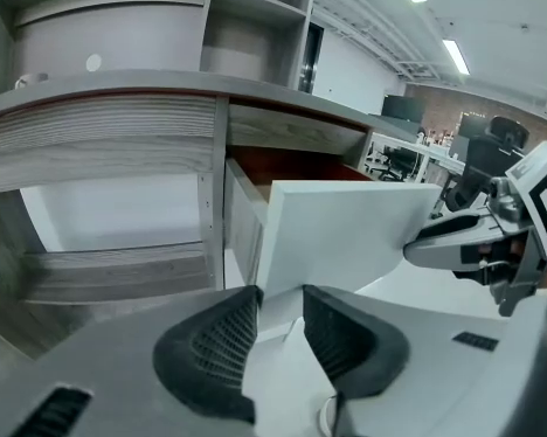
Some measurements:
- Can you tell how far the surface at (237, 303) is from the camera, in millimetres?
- Somewhere near 89 mm.
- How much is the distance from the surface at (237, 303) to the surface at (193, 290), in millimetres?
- Best guess: 423 mm.
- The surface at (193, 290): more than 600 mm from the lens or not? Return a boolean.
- false
